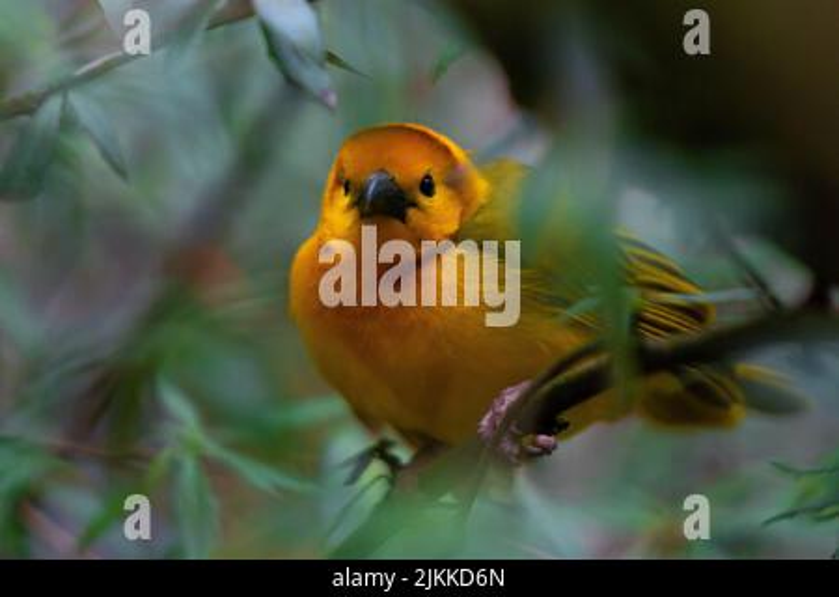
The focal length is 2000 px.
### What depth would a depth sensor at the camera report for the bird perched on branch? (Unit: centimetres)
39.8 centimetres.

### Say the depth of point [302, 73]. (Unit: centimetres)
37.2 centimetres.

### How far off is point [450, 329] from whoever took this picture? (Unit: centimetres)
39.8 centimetres.

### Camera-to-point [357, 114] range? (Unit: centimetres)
39.4 centimetres.

